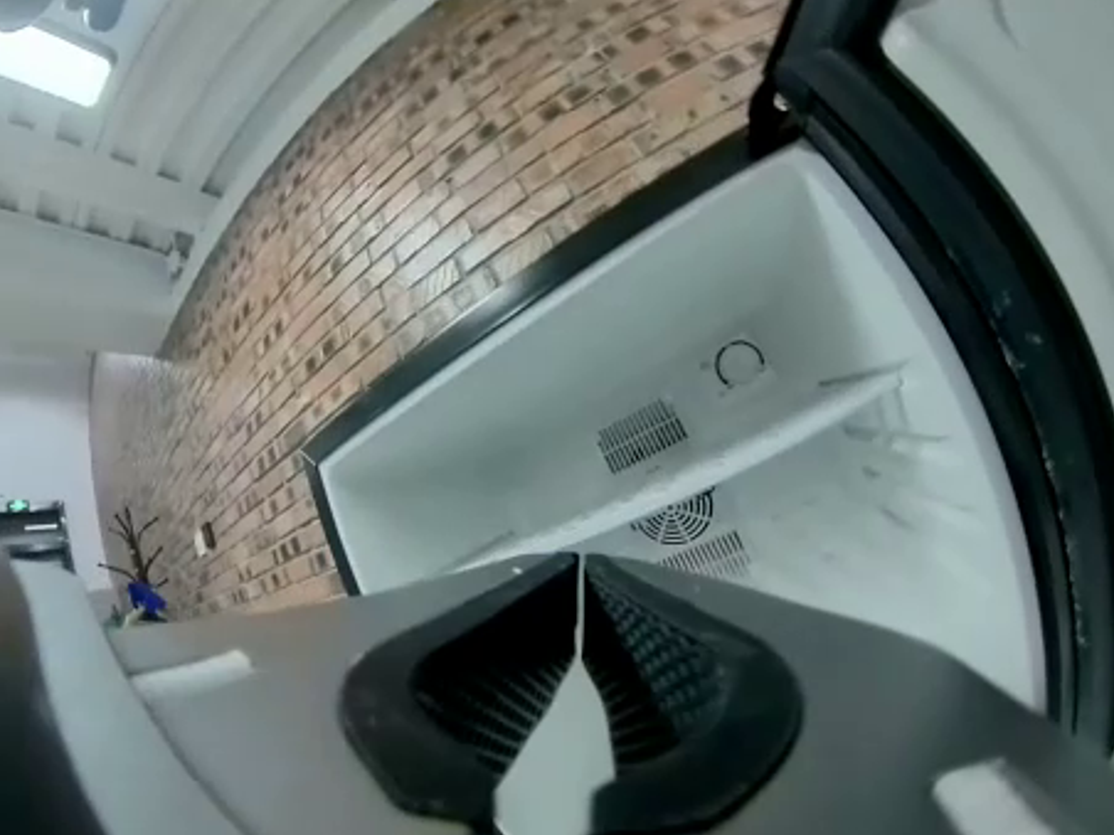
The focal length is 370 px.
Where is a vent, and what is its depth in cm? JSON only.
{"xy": [656, 427], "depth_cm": 37.1}
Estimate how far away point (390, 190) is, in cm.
72.6
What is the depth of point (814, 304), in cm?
22.3
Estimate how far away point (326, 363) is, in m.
0.75
